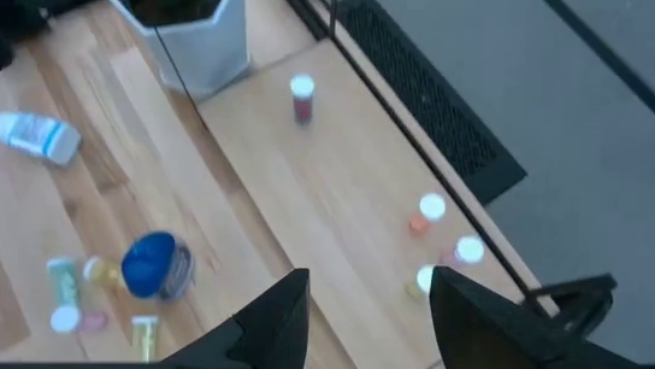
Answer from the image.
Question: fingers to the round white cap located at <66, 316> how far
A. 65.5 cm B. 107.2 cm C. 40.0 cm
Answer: C.

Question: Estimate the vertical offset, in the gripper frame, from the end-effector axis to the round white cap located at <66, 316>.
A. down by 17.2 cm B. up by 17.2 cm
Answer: A.

